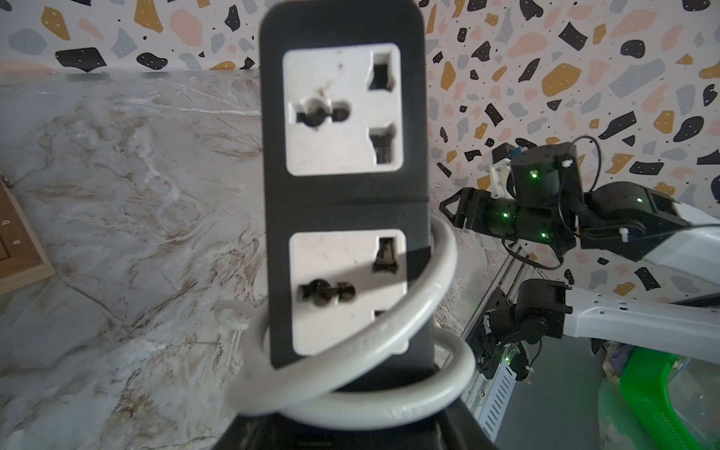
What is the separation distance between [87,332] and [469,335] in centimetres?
56.8

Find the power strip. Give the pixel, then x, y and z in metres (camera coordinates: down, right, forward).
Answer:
(343,202), at (-0.008, -0.004, 0.068)

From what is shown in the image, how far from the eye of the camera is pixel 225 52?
546 millimetres

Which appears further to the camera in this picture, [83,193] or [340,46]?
[83,193]

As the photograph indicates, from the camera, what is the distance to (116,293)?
292 millimetres

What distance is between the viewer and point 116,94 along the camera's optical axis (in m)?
0.408

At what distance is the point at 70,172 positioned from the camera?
0.329m

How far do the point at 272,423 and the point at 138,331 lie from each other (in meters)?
0.317

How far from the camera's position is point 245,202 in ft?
1.374

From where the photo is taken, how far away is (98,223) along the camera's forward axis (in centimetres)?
31.6

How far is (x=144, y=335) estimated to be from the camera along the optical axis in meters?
0.286

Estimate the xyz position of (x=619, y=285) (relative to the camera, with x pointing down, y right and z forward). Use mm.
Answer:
(121, 661, 631)

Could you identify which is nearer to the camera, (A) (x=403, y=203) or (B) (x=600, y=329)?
(A) (x=403, y=203)

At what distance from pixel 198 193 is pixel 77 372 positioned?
0.237m

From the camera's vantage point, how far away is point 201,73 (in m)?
0.510

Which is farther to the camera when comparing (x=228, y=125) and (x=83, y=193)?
(x=228, y=125)

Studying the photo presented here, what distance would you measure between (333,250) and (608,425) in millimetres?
787

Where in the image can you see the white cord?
[351,404]

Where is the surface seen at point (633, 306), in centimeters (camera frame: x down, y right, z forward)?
(10.0, 41.2, 37.4)
